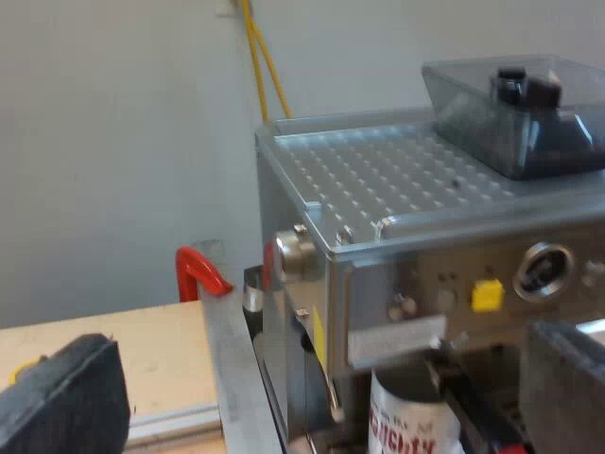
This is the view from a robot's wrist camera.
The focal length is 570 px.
**Question:** Check whether the metal rail at pixel (227, 359) lies at a greater depth than the espresso machine at pixel (426, 236).
**Answer:** yep

**Question:** Check which of the white mug at pixel (411, 421) and point (291, 86) is farther from the camera.
**Answer:** point (291, 86)

**Question:** is the camera less than 40 centimetres away from point (116, 247)
**Answer:** nope

**Question:** Say how far the white mug at pixel (411, 421) is from the espresso machine at pixel (426, 236).
**Answer:** 19.4 centimetres

**Question:** In this image, which is closer: point (513, 64) or point (491, 249)?
**Answer:** point (491, 249)

**Question:** How big is the depth gap between point (134, 377) and point (590, 279)?
**Answer:** 31.0 centimetres

